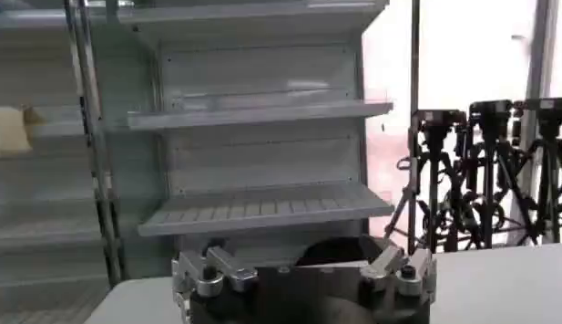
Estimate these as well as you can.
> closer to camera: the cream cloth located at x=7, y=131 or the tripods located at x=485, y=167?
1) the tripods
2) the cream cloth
2) the cream cloth
